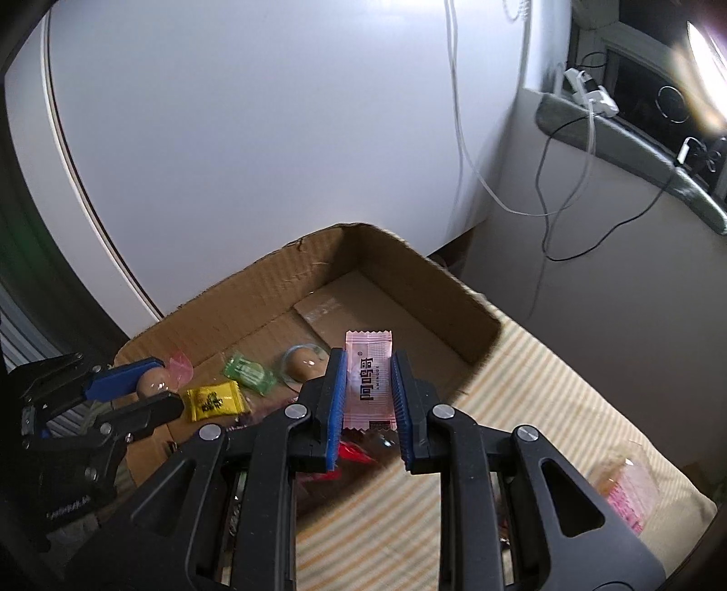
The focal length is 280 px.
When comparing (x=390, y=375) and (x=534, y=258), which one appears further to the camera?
(x=534, y=258)

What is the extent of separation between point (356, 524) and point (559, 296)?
576 mm

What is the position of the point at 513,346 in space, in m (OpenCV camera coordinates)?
(0.137, 0.054, 0.229)

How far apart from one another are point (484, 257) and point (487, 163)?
25.2 centimetres

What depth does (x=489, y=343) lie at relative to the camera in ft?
0.610

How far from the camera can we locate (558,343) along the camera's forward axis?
1.772 feet

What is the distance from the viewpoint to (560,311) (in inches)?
20.04

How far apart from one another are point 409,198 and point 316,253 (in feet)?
0.611

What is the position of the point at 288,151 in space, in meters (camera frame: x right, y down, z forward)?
(-0.068, -0.120, 0.221)

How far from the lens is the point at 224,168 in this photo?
19.2cm

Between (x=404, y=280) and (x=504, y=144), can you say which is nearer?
(x=404, y=280)

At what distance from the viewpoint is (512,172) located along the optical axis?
0.468 m

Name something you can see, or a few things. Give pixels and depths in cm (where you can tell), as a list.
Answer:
- pink bread packet (627,491)
- green candy (249,374): 20.5 cm
- striped cloth (523,409): 18.8 cm
- yellow candy (214,400): 17.9 cm
- pink candy sachet (369,378): 11.9 cm

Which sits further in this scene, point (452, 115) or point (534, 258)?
point (534, 258)

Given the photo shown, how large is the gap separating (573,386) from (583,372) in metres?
0.459

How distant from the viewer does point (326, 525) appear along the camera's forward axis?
13.6cm

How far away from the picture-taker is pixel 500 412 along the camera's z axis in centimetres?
18.9

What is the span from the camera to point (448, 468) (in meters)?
0.061
